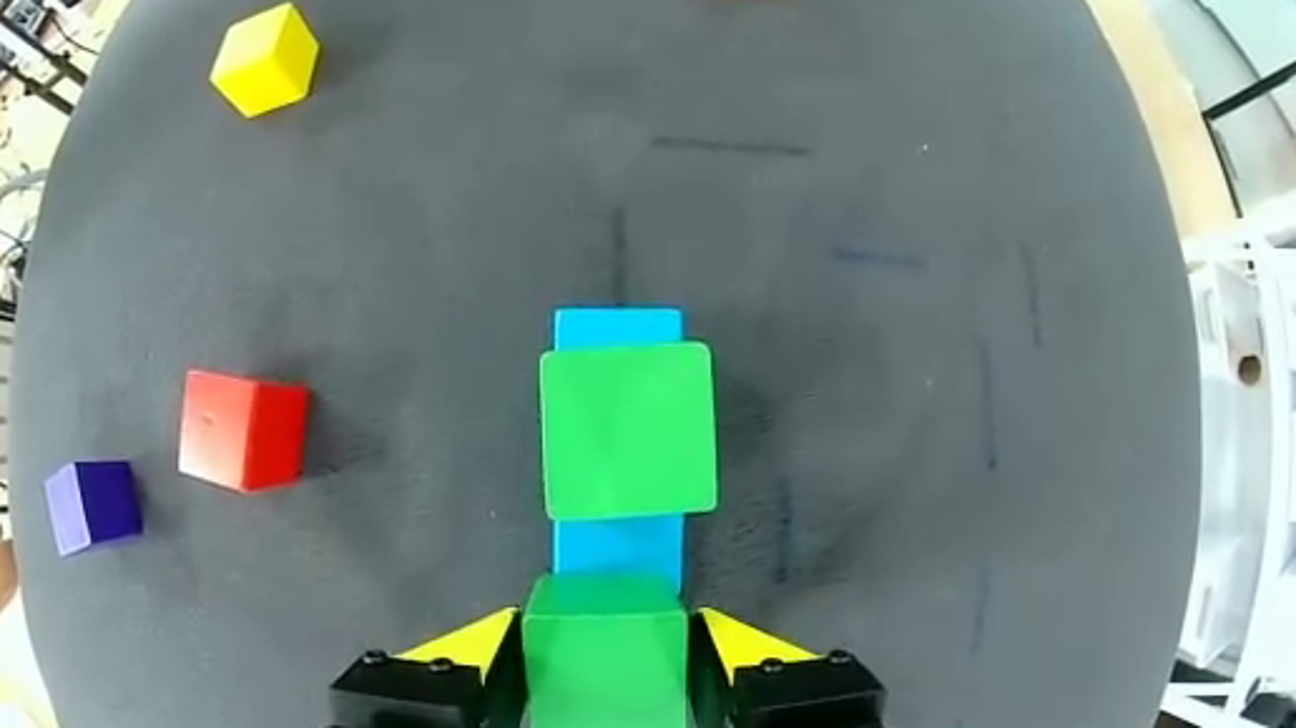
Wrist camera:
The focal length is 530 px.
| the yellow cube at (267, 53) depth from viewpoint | 4.6 inches |
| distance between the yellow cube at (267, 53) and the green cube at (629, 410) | 7.0 inches |
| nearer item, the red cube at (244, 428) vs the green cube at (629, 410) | the green cube |
